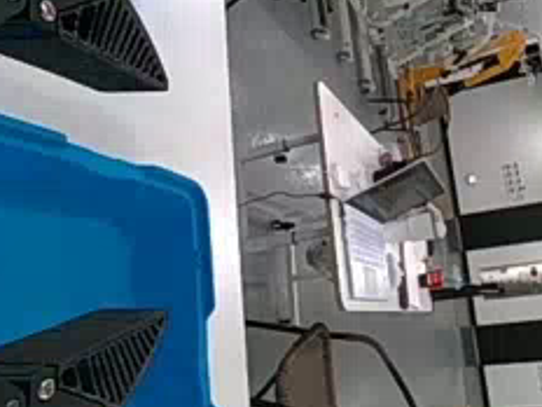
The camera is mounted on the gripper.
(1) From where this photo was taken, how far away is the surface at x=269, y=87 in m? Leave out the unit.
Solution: 2.77
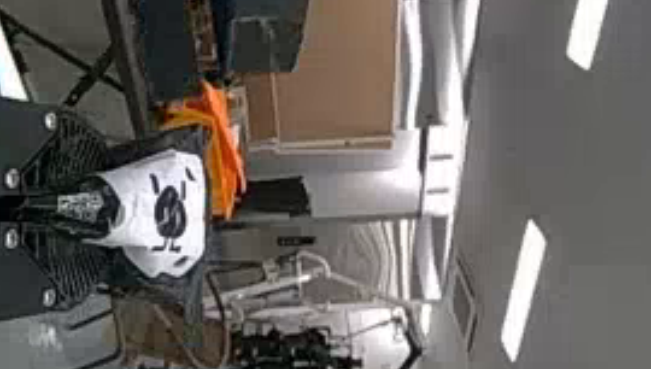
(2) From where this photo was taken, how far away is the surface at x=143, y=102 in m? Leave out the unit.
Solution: 1.22
